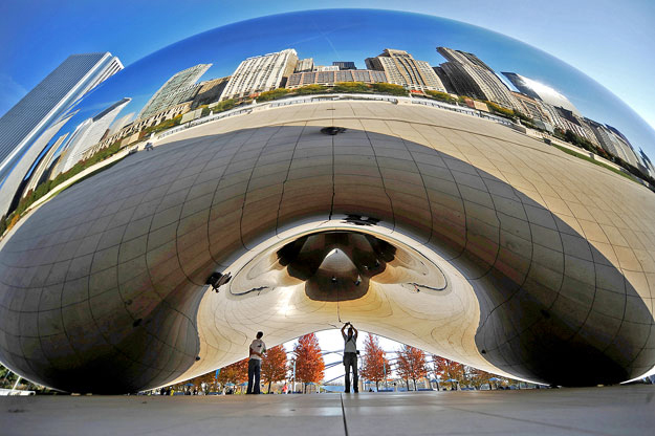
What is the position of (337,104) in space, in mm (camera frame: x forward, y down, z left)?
(3246, -1229, -113)

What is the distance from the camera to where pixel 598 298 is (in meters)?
3.47

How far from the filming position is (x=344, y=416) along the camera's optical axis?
5.13ft

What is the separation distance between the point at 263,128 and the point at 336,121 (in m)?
0.82

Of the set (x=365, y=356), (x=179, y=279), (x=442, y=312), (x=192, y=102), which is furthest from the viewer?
(x=365, y=356)

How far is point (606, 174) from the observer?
3342 mm

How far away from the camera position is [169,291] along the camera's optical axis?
12.5ft

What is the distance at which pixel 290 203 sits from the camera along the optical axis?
3.83 meters

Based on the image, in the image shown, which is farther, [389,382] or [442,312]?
[389,382]

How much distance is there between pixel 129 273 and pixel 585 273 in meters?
5.25

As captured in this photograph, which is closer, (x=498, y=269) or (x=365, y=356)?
(x=498, y=269)

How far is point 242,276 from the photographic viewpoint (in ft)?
18.3

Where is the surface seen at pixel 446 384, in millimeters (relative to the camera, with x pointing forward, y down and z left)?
(33375, 18459, -13276)

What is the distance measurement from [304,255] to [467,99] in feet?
14.3

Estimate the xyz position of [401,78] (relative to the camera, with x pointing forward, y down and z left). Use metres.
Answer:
(3.12, -1.46, -0.77)

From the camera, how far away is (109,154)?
3.27 metres

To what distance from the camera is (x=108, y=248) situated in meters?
3.40

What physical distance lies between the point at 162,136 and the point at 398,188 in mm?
2735

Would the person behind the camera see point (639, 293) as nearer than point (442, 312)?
Yes

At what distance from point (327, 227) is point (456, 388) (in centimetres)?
3446

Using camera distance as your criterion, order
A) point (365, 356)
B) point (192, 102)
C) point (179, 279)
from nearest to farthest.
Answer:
point (192, 102) < point (179, 279) < point (365, 356)

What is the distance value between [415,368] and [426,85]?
38.1 m

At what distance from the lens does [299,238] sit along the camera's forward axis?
6.01m
